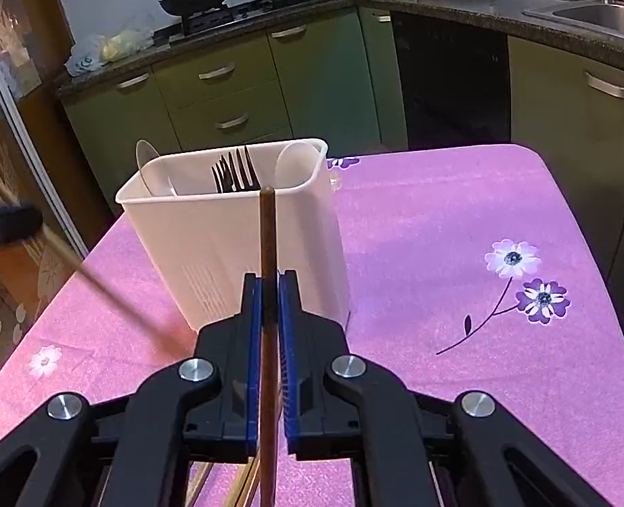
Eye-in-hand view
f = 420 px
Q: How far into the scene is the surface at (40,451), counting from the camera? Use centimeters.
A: 5.5 centimeters.
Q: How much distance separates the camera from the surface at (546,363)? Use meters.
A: 0.272 meters.
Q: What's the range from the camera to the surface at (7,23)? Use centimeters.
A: 102.7 centimeters.
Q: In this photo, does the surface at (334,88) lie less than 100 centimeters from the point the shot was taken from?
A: No.
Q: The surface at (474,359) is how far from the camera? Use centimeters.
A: 29.3 centimeters.
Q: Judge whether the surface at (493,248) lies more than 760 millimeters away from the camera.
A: No.
